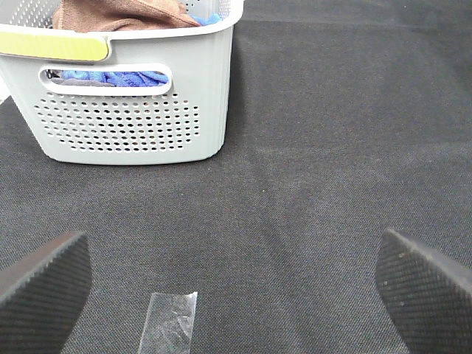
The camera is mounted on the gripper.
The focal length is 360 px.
To keep the part of the towel at (122,13) in the shot while discarding one half, left or right, which half goes?
Answer: right
If this photo were flipped top to bottom, which half would the part of the towel at (122,13) appear in, right or left?
Answer: left
